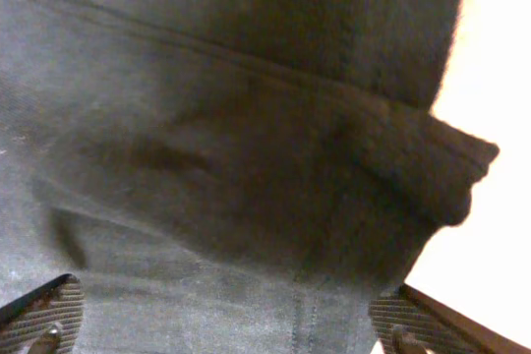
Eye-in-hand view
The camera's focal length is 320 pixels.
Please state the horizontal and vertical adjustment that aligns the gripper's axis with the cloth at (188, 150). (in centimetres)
left 1.0 and up 4.1
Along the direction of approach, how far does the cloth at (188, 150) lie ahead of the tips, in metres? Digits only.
0.011
